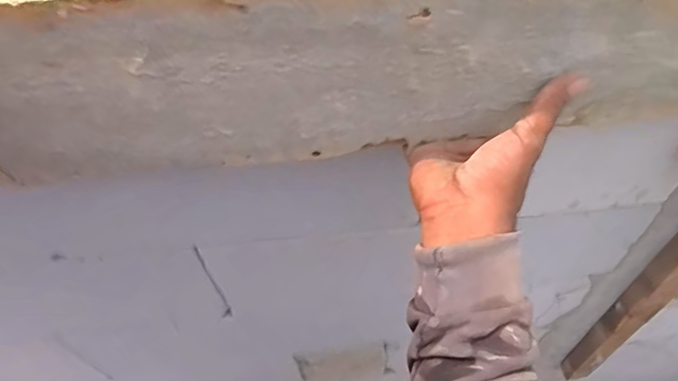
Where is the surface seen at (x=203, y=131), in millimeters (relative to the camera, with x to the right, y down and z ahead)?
(-95, -42, 413)

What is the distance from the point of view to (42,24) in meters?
0.33

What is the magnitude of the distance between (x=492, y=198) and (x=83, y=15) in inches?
10.51

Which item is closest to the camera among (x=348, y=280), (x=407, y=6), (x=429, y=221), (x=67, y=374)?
(x=407, y=6)

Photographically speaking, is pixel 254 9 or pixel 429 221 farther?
pixel 429 221

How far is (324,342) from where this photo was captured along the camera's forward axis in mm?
968

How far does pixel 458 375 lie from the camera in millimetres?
346

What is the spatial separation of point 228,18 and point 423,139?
7.00 inches

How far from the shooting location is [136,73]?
361 millimetres

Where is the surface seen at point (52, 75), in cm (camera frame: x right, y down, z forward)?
(-17.0, -6.9, 36.1)

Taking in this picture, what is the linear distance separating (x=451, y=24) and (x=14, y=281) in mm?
624

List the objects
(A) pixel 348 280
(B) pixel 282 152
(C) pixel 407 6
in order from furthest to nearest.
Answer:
(A) pixel 348 280
(B) pixel 282 152
(C) pixel 407 6

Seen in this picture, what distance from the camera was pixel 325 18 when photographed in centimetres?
32.9

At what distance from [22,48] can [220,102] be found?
110mm

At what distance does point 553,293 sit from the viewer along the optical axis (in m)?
0.85

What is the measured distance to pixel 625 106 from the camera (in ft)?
1.36

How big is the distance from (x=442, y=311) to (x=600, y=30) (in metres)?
0.22

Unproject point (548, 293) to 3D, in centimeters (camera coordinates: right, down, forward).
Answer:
(35.5, 17.5, 85.0)

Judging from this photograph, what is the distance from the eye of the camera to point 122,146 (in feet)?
1.38

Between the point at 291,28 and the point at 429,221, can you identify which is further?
the point at 429,221

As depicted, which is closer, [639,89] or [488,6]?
[488,6]

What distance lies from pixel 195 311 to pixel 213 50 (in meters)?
0.52

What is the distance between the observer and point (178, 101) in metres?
0.39
